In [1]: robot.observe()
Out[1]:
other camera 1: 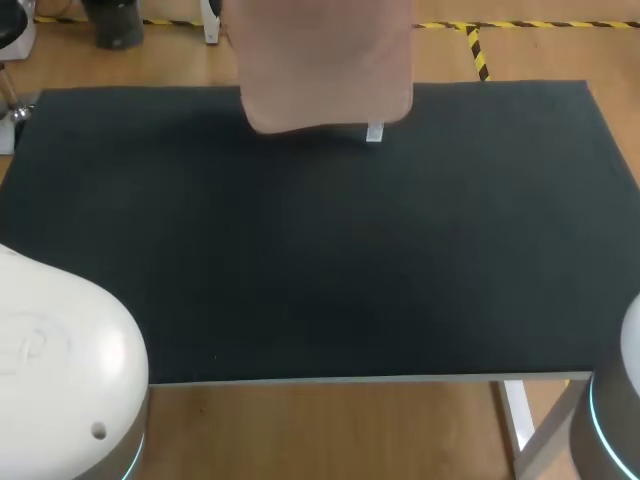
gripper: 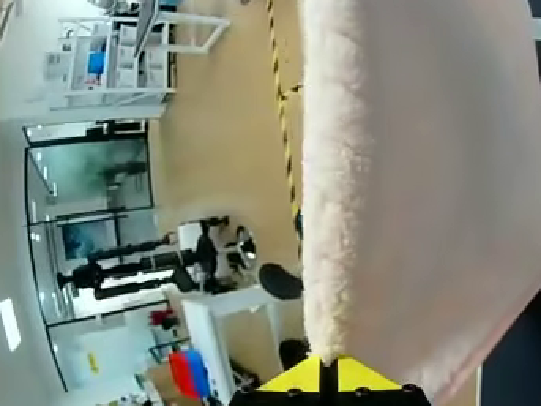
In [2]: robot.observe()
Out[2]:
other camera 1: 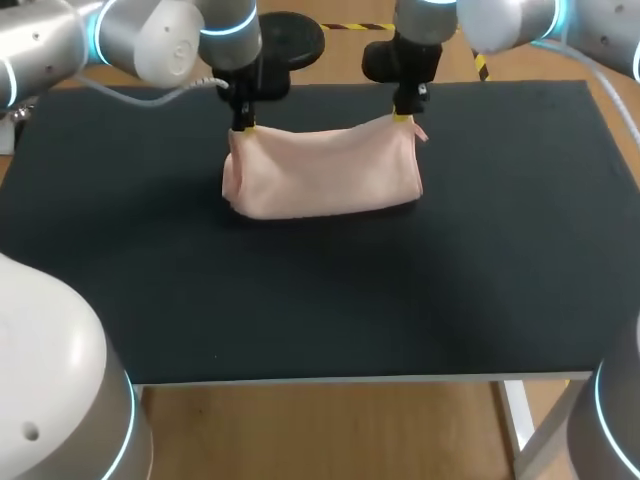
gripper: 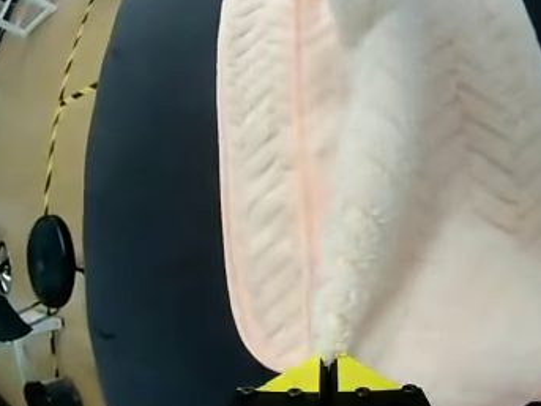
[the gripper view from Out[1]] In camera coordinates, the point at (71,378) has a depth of 12.5 ft.
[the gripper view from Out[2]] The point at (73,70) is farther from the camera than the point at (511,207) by 4.7 ft.
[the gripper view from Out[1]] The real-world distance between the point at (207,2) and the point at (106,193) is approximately 9.8 ft.
